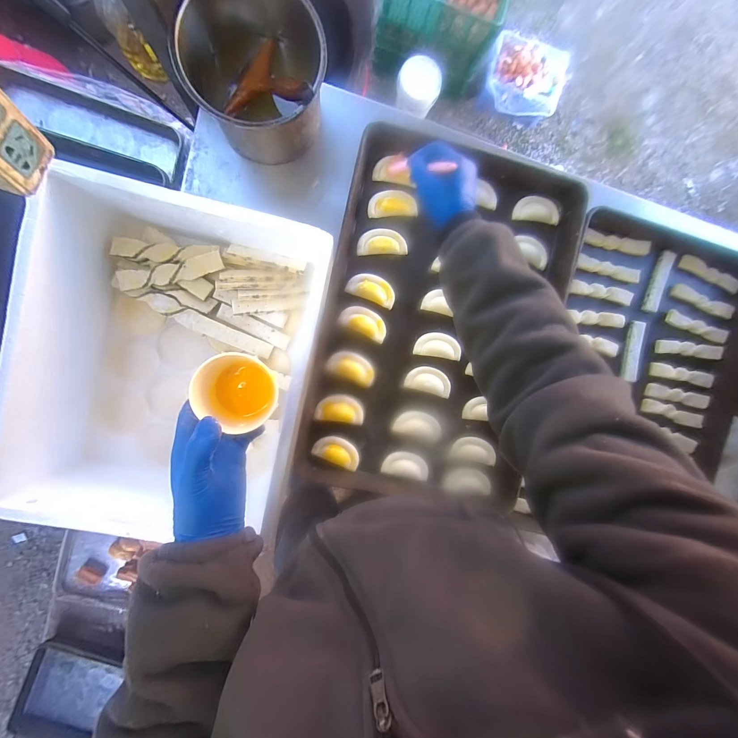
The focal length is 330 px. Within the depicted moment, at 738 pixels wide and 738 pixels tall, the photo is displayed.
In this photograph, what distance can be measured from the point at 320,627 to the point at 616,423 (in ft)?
0.94

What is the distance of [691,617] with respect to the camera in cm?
16.5

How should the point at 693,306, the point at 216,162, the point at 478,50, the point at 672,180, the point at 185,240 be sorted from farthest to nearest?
the point at 672,180 → the point at 478,50 → the point at 693,306 → the point at 216,162 → the point at 185,240

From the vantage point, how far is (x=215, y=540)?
0.955 ft

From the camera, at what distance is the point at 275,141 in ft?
1.74

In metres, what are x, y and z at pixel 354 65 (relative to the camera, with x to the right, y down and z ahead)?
(-0.048, -0.964, 1.040)

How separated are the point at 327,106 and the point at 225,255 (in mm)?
293

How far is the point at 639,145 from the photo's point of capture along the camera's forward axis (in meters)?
1.92

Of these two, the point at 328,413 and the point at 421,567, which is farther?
the point at 328,413

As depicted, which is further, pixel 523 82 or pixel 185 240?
pixel 523 82

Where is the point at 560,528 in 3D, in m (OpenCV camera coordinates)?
(0.144, 0.120, 0.247)

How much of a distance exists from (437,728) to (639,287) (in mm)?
753

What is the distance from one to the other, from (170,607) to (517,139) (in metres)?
2.54

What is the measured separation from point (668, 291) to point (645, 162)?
1.98m

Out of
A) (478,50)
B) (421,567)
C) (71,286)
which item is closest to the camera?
(421,567)

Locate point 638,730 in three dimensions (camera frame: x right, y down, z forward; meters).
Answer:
(0.102, 0.136, 0.123)

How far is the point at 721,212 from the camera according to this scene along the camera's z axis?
189.8 centimetres

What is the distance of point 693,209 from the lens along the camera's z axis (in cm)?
192.9

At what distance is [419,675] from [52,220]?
0.56 metres

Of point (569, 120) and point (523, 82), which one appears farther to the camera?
point (569, 120)

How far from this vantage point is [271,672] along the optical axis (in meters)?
0.23

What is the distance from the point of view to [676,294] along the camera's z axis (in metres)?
0.63

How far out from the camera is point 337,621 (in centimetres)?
26.0
